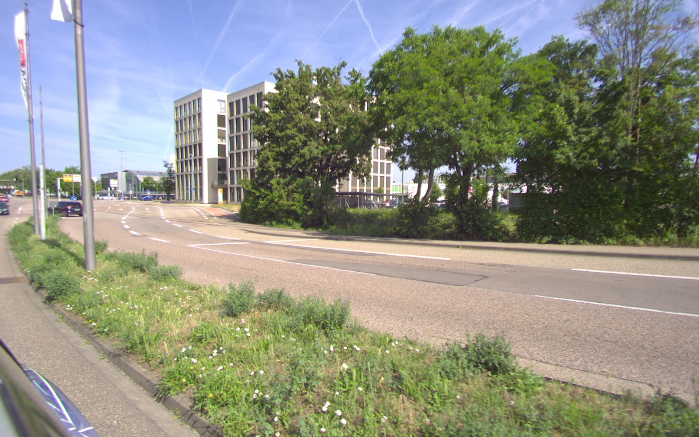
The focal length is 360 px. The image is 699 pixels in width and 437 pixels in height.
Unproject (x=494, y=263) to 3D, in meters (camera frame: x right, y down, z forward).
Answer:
(4.12, 1.24, 9.94)

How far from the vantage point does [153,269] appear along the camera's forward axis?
737 centimetres

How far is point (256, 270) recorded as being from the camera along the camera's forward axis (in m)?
9.04

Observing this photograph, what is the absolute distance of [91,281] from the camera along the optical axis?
7319mm

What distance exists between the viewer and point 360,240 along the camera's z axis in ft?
59.2

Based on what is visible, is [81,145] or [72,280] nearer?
[72,280]

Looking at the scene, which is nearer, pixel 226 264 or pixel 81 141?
pixel 81 141

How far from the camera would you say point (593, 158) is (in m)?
13.7

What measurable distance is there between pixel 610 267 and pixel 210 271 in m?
9.80

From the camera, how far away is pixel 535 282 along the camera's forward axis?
23.1 ft

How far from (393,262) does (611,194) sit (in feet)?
30.8

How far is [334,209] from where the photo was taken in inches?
1124

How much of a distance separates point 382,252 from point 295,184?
1826 cm

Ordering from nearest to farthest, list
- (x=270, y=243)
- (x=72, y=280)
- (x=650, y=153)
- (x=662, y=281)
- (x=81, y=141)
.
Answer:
(x=72, y=280) → (x=662, y=281) → (x=81, y=141) → (x=650, y=153) → (x=270, y=243)

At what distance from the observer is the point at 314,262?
34.2 feet

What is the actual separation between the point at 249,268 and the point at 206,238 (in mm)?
13014

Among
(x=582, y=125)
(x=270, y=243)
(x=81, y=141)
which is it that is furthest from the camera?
(x=270, y=243)

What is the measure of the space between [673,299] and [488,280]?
280cm

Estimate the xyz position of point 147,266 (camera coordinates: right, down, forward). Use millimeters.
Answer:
(-4135, 1008, 7628)

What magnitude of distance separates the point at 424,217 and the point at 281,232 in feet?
36.0

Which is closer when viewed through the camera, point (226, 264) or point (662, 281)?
point (662, 281)

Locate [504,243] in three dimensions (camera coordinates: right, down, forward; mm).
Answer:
(6768, 1084, 15301)

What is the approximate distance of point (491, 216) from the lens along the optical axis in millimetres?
17509
